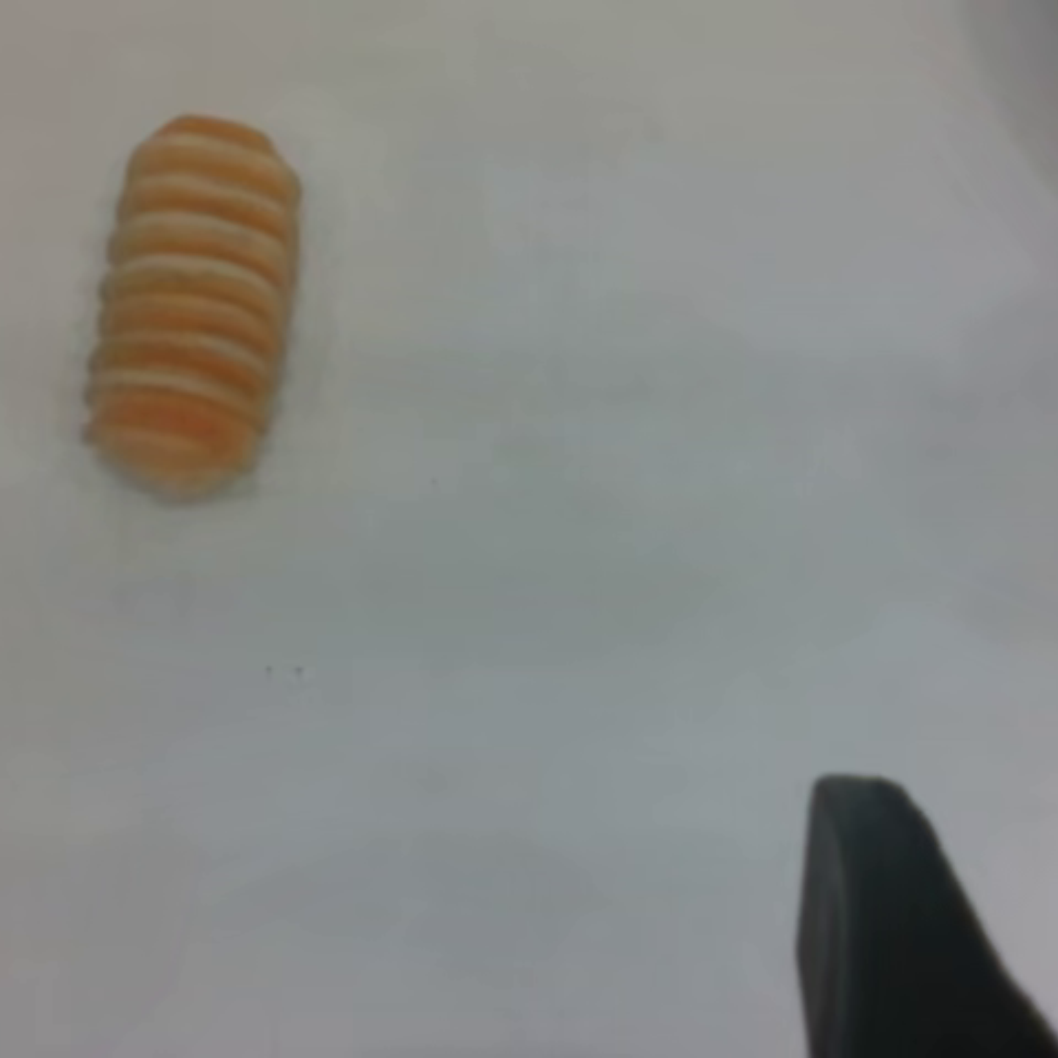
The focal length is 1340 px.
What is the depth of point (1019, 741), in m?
0.442
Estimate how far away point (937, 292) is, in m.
0.519
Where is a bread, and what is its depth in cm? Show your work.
Position in the image: (197, 292)
Endpoints: (102, 294), (287, 322)
Apparent size = √((287 − 102)² + (322 − 294)²) = 187 px
True size ≈ 6.2 cm
Depth = focal length × true size ÷ apparent size = 1340 × 6.2 ÷ 187 = 44.4 cm
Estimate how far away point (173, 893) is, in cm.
40.6
